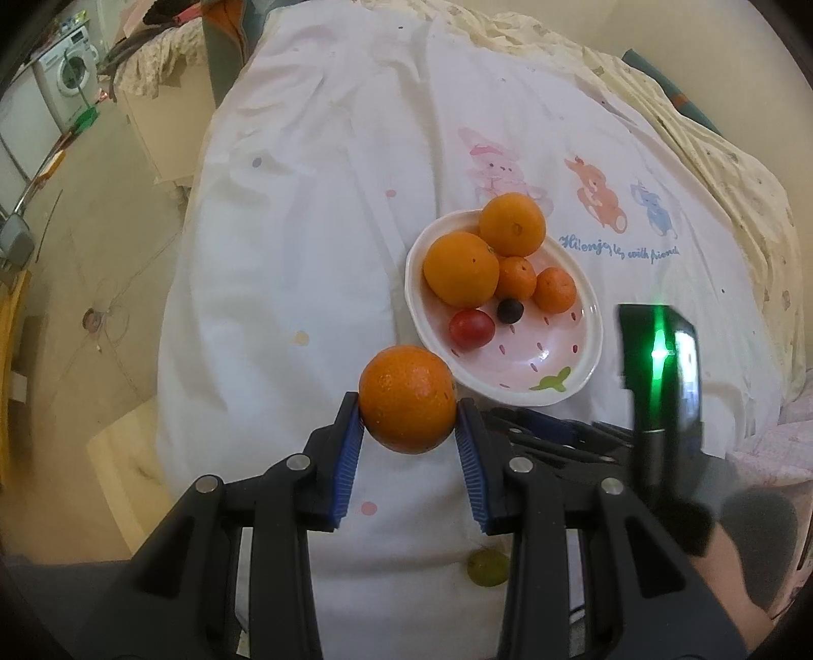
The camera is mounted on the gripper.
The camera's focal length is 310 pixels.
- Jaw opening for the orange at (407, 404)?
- About 35 millimeters, judging by the image.
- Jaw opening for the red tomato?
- About 37 millimeters, judging by the image.
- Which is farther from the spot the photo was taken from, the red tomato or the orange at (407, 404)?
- Farther: the red tomato
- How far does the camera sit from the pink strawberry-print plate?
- It's 268 millimeters away.
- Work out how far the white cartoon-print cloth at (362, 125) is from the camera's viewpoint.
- 315 millimeters, roughly.
